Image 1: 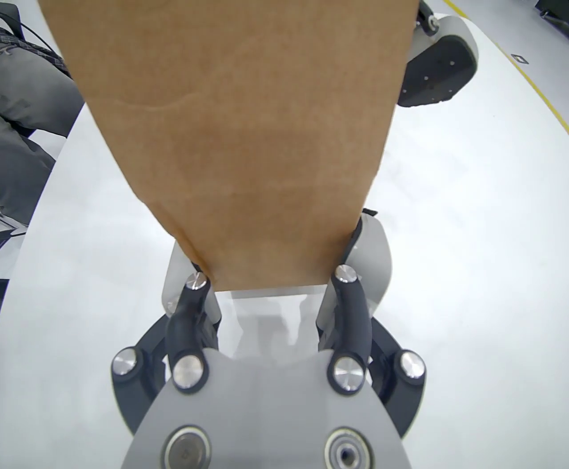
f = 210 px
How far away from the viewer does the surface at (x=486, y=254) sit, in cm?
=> I'd estimate 15.8 centimeters.
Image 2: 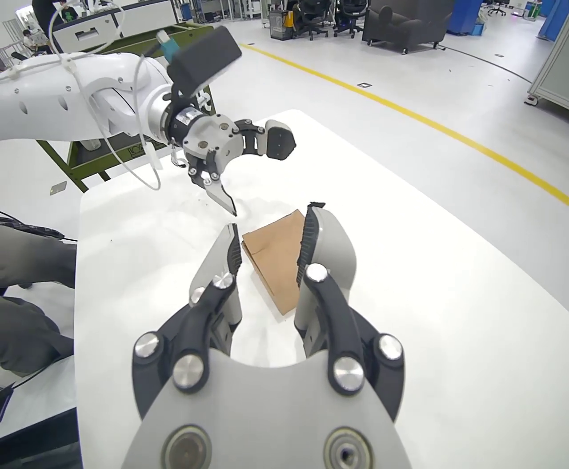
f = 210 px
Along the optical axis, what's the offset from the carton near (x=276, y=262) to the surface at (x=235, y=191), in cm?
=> 16.9 centimeters, approximately.
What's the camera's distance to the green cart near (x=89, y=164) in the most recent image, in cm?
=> It's about 83.2 centimeters away.
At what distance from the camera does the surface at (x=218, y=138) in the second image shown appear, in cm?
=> Depth: 26.9 centimeters.
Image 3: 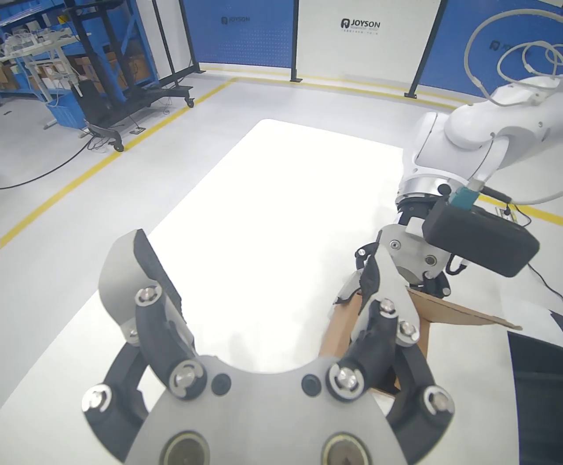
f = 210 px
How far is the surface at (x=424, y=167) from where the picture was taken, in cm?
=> About 25.2 centimeters from the camera.
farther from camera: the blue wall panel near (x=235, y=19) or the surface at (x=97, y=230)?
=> The blue wall panel near (x=235, y=19).
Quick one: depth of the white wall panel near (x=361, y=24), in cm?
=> The depth is 209.6 centimeters.
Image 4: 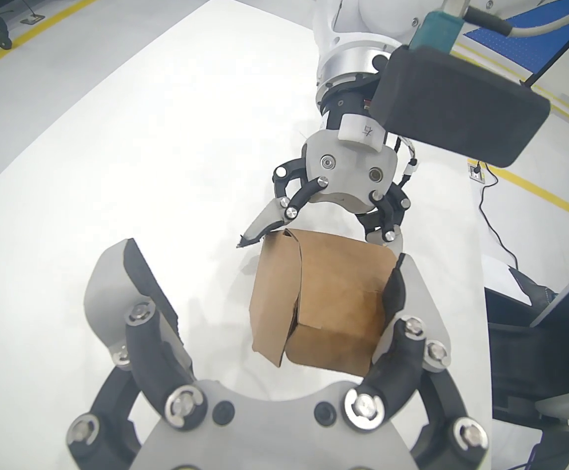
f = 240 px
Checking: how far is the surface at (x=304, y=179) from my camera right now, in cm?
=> It's roughly 19.2 centimeters from the lens.
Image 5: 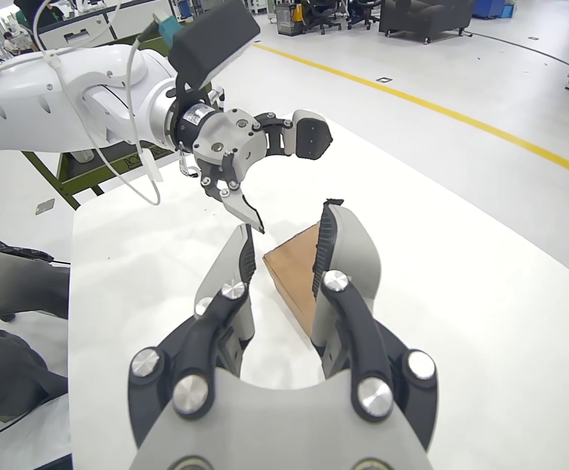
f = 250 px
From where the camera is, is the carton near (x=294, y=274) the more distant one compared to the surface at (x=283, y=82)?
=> no
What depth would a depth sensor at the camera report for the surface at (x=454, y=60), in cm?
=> Close to 242.3 centimeters.
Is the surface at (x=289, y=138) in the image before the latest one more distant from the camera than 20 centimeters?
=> yes
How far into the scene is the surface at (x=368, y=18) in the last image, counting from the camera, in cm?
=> Close to 362.3 centimeters.
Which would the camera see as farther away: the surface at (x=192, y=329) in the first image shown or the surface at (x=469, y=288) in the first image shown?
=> The surface at (x=469, y=288) in the first image shown, it's more distant.
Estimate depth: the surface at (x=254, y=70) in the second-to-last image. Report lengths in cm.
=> Around 40.4 centimeters.
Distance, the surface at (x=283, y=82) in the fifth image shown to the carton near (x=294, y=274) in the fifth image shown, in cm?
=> Straight line: 275.1 centimeters.
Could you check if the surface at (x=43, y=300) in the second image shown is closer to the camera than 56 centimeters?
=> no
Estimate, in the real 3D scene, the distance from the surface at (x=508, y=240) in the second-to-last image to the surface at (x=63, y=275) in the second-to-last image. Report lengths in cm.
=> Straight line: 174.8 centimeters.
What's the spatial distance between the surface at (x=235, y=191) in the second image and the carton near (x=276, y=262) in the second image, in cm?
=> 21.6 centimeters or so.
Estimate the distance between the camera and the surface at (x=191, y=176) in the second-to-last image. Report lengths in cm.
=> The depth is 27.5 centimeters.
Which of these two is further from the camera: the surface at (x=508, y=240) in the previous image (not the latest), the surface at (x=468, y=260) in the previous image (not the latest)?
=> That's the surface at (x=508, y=240) in the previous image (not the latest).
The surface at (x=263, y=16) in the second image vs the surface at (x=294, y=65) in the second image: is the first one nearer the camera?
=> no
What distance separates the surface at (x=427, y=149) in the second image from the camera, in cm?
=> Its depth is about 145.2 centimeters.
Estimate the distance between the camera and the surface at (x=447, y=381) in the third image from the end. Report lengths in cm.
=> Looks like 24.4 centimeters.
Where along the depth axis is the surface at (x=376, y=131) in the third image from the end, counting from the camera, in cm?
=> It's 189.2 centimeters away.
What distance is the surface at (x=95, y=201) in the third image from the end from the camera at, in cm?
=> Roughly 139.0 centimeters.
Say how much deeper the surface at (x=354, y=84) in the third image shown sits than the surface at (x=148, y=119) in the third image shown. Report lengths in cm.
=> The surface at (x=354, y=84) in the third image shown is farther by 41.5 centimeters.
